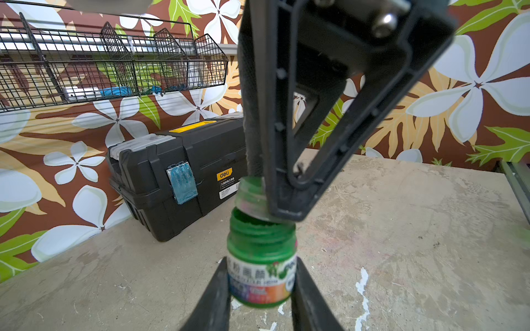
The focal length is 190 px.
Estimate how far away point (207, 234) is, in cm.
39.1
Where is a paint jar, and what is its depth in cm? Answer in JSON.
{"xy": [262, 242], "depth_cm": 7.0}
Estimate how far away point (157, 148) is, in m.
0.354
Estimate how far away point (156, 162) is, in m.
0.339
